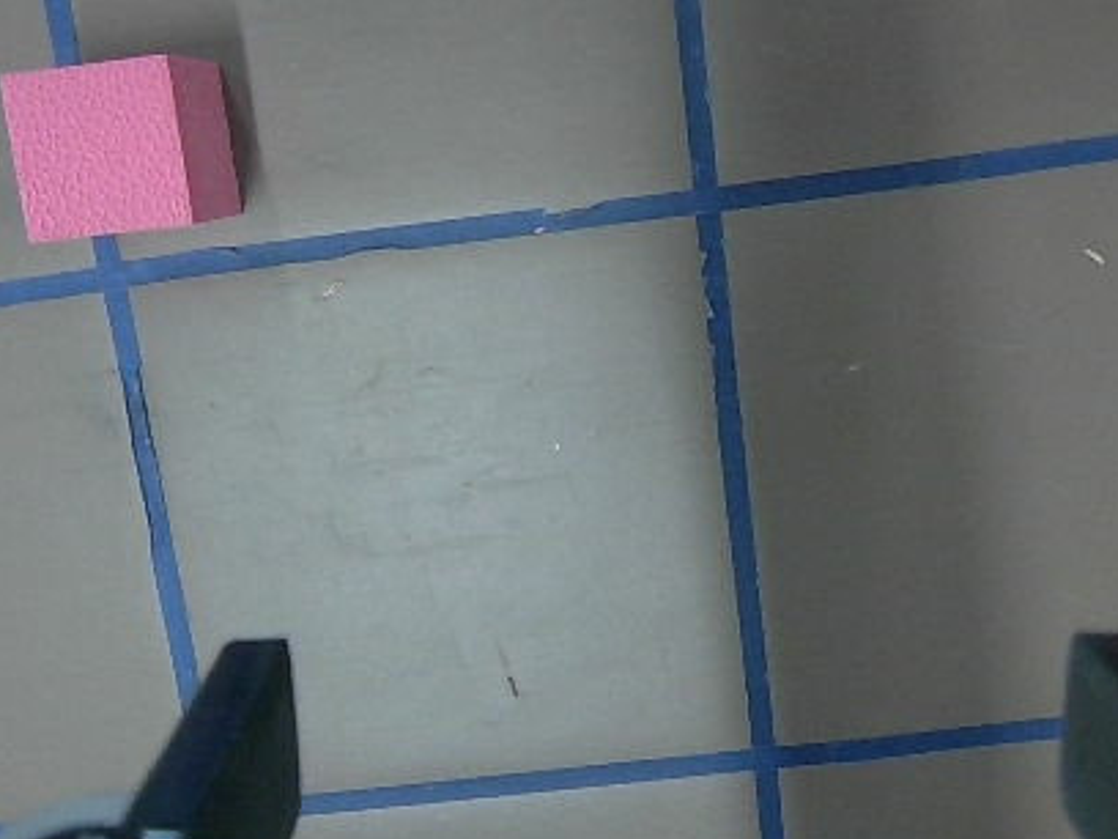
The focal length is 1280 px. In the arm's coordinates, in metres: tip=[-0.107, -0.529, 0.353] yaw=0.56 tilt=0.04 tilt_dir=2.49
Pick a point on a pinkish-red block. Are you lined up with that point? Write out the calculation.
Pinkish-red block: at (116, 141)
Spot straight below the gripper: (649, 291)
Error right in the image ≈ -0.184 m
Error up in the image ≈ 0.062 m
Image right, in the arm's axes = (cos(yaw), sin(yaw)) = (cos(0.56), sin(0.56)) = (0.847, 0.531)
Image up, in the arm's axes = (-sin(yaw), cos(yaw)) = (-0.531, 0.847)
Move = error right × image right + error up × image up = -0.184 × (0.847, 0.531) + 0.062 × (-0.531, 0.847) = (-0.189, -0.045) m
Goal = tip + move = (-0.107, -0.529) + (-0.189, -0.045) = (-0.296, -0.574) m
Distance to move = √((-0.189)² + (-0.045)²) = 0.194 m
Lined up (within 0.02 m)? 0.194 ≥ 0.02, so no
